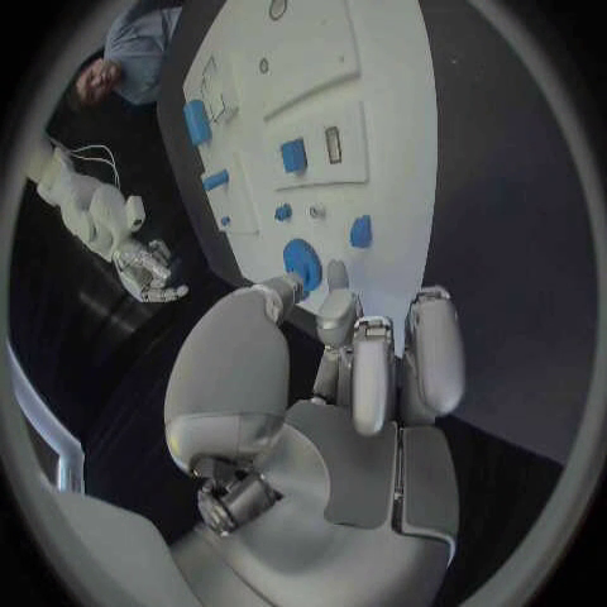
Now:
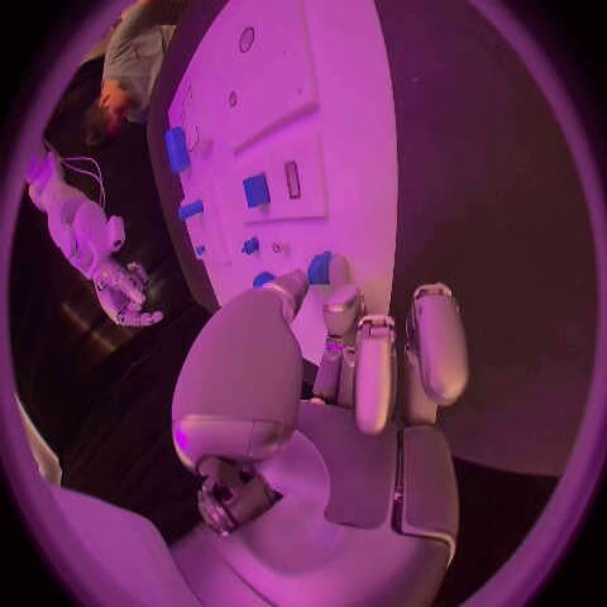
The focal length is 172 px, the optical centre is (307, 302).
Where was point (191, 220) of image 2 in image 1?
[213, 192]
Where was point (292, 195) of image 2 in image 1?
[333, 160]
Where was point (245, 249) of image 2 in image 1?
[277, 216]
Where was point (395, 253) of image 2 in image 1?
[433, 220]
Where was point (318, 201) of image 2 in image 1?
[359, 166]
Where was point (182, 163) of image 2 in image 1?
[203, 135]
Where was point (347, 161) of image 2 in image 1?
[389, 130]
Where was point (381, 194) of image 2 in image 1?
[422, 163]
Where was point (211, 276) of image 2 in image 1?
[236, 247]
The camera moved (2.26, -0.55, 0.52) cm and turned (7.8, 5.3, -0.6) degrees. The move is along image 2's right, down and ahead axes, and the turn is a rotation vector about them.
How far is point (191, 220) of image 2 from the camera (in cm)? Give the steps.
Match in image 1: (213, 192)
Lens distortion: too large to triangulate
Estimated depth ≈ 27.3 cm
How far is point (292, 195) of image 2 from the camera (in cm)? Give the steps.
Match in image 1: (333, 160)
Lens distortion: too large to triangulate
Estimated depth ≈ 13.1 cm
